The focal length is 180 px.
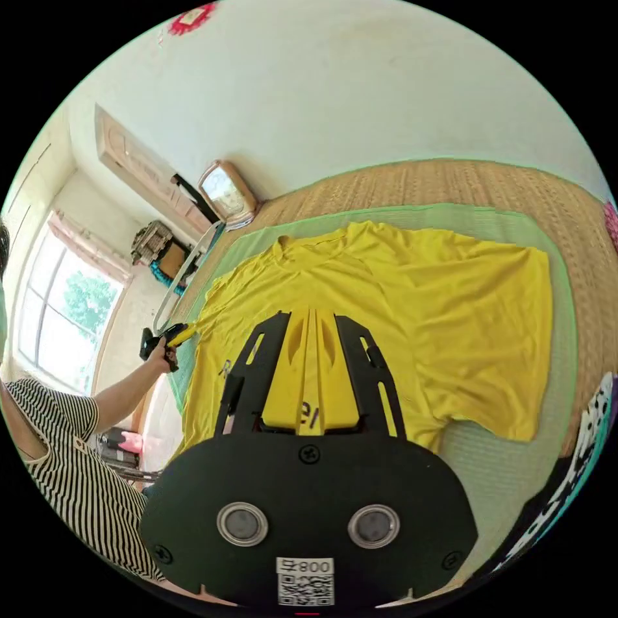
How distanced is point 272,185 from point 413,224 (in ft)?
2.208

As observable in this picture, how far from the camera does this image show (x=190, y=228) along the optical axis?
61.51 inches

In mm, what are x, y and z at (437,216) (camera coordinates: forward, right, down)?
(272, 245, -179)

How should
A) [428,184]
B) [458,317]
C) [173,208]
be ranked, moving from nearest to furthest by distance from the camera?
[458,317], [428,184], [173,208]

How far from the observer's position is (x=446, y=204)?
270mm

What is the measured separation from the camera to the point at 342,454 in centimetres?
4.3

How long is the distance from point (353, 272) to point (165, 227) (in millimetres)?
2219

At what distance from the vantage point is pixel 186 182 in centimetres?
80.9

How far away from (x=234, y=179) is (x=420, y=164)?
0.729 metres

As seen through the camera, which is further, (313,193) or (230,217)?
(230,217)

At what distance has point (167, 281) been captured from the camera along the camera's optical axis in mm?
1814

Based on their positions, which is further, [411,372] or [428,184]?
[428,184]

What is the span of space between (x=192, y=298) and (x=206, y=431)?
0.633 meters

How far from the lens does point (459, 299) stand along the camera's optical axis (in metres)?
0.193

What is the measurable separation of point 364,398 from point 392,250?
0.951 ft

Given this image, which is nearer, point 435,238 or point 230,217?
point 435,238

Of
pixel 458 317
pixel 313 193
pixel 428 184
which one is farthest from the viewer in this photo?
pixel 313 193

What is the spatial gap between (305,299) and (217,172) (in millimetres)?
791

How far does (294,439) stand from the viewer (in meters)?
0.047

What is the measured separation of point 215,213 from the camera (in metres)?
0.970

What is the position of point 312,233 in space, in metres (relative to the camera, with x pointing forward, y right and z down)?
(0.455, 0.009, -0.198)

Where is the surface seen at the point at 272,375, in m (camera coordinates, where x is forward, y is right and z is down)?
(0.073, -0.015, 0.028)

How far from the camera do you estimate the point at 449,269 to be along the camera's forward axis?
0.215m
